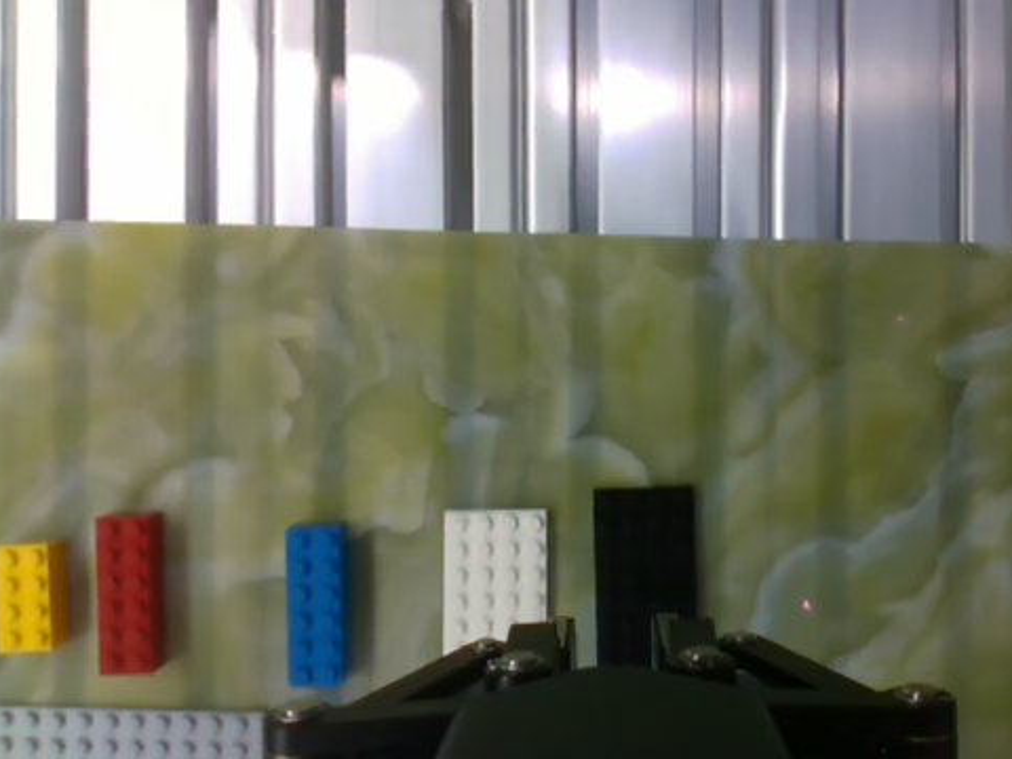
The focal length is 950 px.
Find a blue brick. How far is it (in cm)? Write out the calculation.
Position in the image: (315, 540)
Opposite edges: (318, 526), (318, 686)
Size in the image = 686 - 526 = 160 px
Physical size ≈ 4.9 cm
Distance = focal length × physical size / size in the image = 950 × 4.9 / 160 = 29.1 cm
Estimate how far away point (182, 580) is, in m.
0.298
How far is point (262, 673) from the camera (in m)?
0.298
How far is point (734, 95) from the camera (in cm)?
30.9
